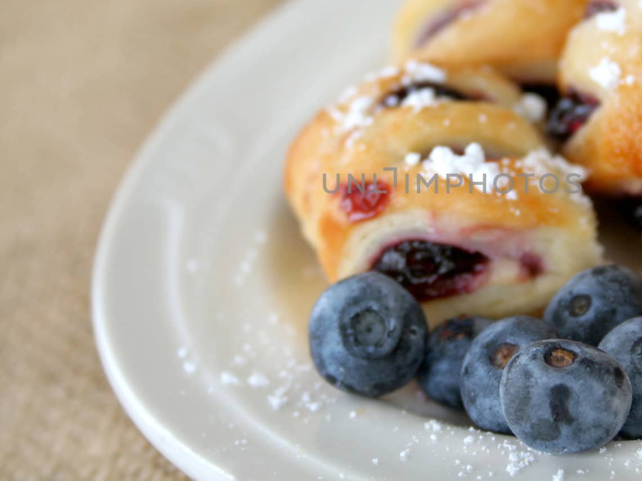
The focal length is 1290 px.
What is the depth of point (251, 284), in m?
0.20
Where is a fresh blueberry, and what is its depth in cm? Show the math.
Location: (565, 396)
Edge pixels: (501, 389), (630, 404)
Size in pixels = sqrt((630 - 501)^2 + (404 - 389)^2) = 130 px
Physical size: about 1.5 cm
Depth = focal length * physical size / size in pixels = 1290 * 1.5 / 130 = 14.9 cm
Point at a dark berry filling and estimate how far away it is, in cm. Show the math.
Location: (431, 268)
Edge pixels: (375, 261), (481, 272)
Size in pixels = sqrt((481 - 375)^2 + (272 - 261)^2) = 107 px
Physical size: about 1.5 cm
Depth = focal length * physical size / size in pixels = 1290 * 1.5 / 107 = 18.1 cm
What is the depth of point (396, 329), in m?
0.17
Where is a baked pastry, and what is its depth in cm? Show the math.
Location: (441, 192)
Edge pixels: (298, 135), (598, 257)
Size in pixels = sqrt((598 - 298)^2 + (257 - 135)^2) = 324 px
Physical size: about 4.5 cm
Depth = focal length * physical size / size in pixels = 1290 * 4.5 / 324 = 17.9 cm
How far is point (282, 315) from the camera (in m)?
0.19
